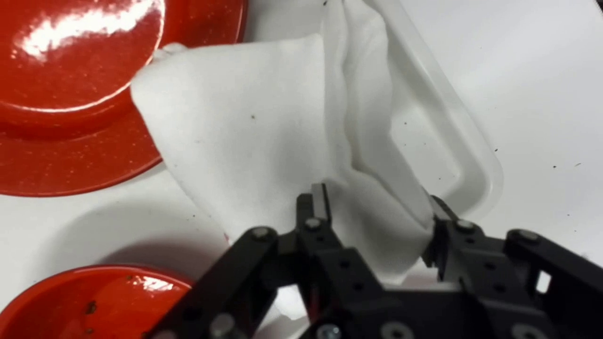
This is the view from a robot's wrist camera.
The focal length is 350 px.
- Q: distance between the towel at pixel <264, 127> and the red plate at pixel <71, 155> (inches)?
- Looks like 5.3 inches.
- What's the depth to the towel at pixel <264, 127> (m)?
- Roughly 0.162 metres from the viewpoint.
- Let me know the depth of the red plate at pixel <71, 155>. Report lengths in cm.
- I'd estimate 21.3 centimetres.
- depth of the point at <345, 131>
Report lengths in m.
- Its depth is about 0.155 metres.
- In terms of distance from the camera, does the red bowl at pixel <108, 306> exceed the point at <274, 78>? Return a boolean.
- true
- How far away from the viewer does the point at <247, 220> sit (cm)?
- Estimated at 16.1 centimetres.
